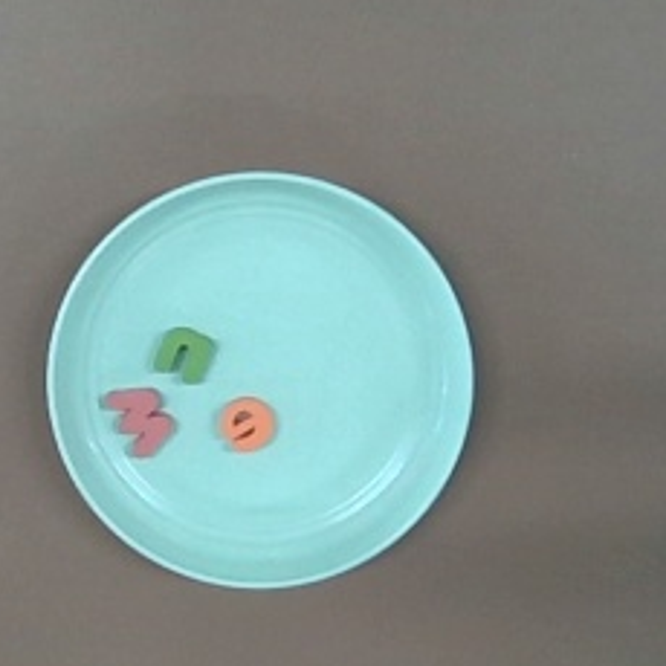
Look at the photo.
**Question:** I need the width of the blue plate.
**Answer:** 19.8 centimeters

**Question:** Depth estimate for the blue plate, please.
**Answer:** 53.2 centimeters

